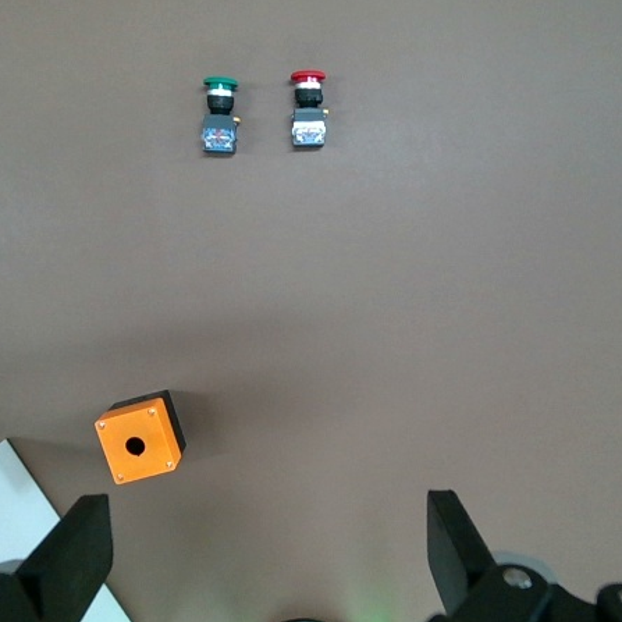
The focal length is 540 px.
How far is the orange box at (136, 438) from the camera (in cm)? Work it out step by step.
Real size ≈ 8.7 cm
Opposite edges: (103, 448), (179, 427)
Apparent size = √((179 - 103)² + (448 - 427)²) = 79 px
Depth = focal length · real size / apparent size = 540 · 8.7 / 79 = 59.5 cm
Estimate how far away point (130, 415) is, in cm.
59.7
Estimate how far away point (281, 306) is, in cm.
64.4
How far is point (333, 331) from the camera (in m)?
0.650
